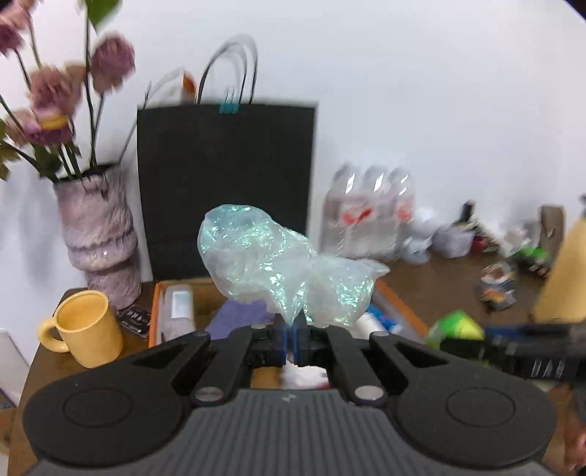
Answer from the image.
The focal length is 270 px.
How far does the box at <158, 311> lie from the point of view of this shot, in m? 0.329 meters
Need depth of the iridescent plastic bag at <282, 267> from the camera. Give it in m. 0.143 meters
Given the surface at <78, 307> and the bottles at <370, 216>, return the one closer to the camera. the surface at <78, 307>
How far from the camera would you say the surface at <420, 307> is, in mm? 464 millimeters
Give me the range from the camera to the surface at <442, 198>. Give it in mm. 652 millimeters
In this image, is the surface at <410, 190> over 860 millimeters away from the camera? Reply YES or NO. NO
